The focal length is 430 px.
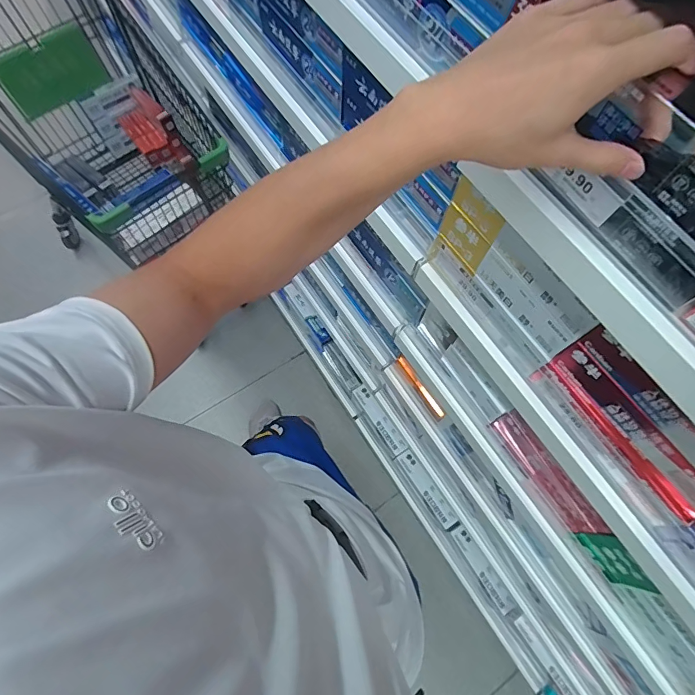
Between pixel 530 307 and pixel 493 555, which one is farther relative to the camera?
pixel 493 555

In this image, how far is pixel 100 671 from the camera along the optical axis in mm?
167

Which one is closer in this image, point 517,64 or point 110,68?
point 517,64

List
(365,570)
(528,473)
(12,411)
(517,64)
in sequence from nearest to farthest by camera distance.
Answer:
(12,411)
(517,64)
(365,570)
(528,473)

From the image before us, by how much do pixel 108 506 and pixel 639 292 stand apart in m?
0.383

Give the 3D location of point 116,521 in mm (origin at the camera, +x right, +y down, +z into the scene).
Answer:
(-115, 86, 215)

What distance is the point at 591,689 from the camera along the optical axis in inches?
35.64

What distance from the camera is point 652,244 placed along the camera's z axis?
0.301 metres

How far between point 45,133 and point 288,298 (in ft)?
2.720

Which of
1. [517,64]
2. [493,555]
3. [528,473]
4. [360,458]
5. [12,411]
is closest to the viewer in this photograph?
[12,411]

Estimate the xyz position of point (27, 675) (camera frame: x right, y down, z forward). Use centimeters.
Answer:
(-11.2, 11.4, 15.1)

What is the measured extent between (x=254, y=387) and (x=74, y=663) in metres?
1.380

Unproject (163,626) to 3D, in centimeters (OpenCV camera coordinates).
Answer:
(-8.4, 12.7, 19.8)

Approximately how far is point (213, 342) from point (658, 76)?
1.525 m

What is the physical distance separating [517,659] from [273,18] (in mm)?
1512

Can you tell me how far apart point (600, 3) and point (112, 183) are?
1359 millimetres

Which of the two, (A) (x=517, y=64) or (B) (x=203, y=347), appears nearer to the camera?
(A) (x=517, y=64)

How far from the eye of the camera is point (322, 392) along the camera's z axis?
1487mm

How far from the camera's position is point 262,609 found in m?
0.261

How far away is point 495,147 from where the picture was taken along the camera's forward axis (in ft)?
0.880

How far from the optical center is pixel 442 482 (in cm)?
113.1

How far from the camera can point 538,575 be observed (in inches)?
34.90

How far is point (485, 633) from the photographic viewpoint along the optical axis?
128.5 centimetres
